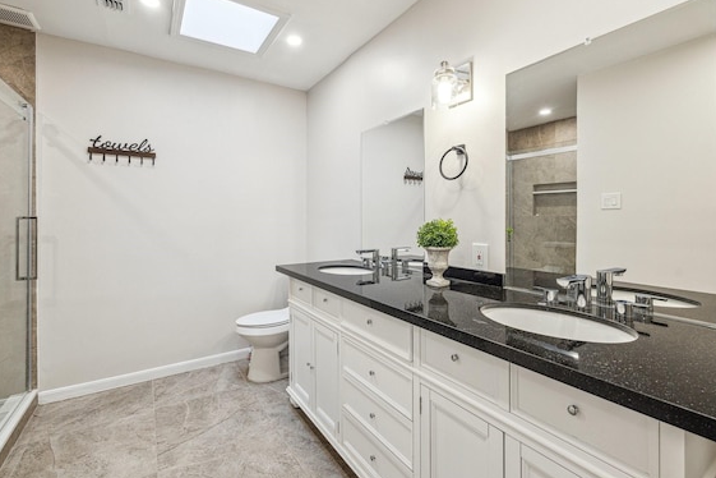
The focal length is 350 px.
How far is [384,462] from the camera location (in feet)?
4.74

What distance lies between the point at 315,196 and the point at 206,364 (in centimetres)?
172

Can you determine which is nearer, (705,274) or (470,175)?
(705,274)

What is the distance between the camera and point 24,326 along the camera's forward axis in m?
2.20

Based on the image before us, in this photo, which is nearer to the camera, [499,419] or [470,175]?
[499,419]

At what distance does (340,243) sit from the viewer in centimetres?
289

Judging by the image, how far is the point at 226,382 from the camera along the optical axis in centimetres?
264

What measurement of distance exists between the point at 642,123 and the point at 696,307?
599 mm

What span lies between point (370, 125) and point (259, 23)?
39.0 inches

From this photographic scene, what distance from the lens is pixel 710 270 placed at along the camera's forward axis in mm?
1099

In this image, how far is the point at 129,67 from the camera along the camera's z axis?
2508mm

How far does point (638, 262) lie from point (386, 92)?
170cm

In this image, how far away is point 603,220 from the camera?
1.31m

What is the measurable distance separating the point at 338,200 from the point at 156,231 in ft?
4.82

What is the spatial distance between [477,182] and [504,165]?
6.4 inches

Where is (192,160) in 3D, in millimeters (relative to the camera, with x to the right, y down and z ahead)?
(-1373, -649, 2790)

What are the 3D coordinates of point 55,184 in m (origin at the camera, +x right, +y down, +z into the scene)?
(-2.10, -0.38, 2.30)

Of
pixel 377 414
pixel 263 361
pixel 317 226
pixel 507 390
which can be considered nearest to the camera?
pixel 507 390

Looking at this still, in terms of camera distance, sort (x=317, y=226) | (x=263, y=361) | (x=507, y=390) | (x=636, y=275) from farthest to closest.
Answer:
1. (x=317, y=226)
2. (x=263, y=361)
3. (x=636, y=275)
4. (x=507, y=390)

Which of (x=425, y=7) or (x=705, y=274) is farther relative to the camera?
(x=425, y=7)

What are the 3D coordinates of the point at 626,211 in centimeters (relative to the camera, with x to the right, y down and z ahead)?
(92, -10, 125)

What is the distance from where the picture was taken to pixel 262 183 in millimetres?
3126

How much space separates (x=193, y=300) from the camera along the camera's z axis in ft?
9.37
